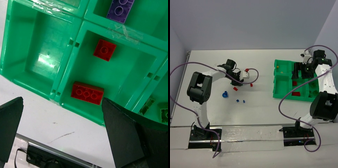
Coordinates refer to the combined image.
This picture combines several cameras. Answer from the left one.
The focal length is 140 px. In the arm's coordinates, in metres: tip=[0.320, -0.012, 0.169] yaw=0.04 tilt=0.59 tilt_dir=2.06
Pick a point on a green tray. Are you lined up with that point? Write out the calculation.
Green tray: at (66, 66)
Where the gripper would land: (85, 67)
Error right in the image ≈ -0.019 m
Error up in the image ≈ 0.018 m
Image right, in the arm's axes = (cos(yaw), sin(yaw)) = (cos(0.04), sin(0.04)) = (0.999, 0.040)
Image up, in the arm's axes = (-sin(yaw), cos(yaw)) = (-0.040, 0.999)
Move = error right · image right + error up · image up = -0.019 · (0.999, 0.040) + 0.018 · (-0.040, 0.999) = (-0.020, 0.017) m
Target = tip + move = (0.320, -0.012) + (-0.020, 0.017) = (0.300, 0.005) m
Length of the move = √((-0.020)² + 0.017²) = 0.026 m
Lined up (within 0.02 m)? 0.026 ≥ 0.02, so no
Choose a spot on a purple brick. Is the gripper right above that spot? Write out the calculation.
Purple brick: at (120, 8)
Where the gripper would land: (85, 67)
Error right in the image ≈ 0.055 m
Error up in the image ≈ 0.105 m
Image right, in the arm's axes = (cos(yaw), sin(yaw)) = (cos(0.04), sin(0.04)) = (0.999, 0.040)
Image up, in the arm's axes = (-sin(yaw), cos(yaw)) = (-0.040, 0.999)
Move = error right · image right + error up · image up = 0.055 · (0.999, 0.040) + 0.105 · (-0.040, 0.999) = (0.051, 0.107) m
Target = tip + move = (0.320, -0.012) + (0.051, 0.107) = (0.371, 0.095) m
Length of the move = √(0.051² + 0.107²) = 0.119 m
Lined up (within 0.02 m)? 0.119 ≥ 0.02, so no
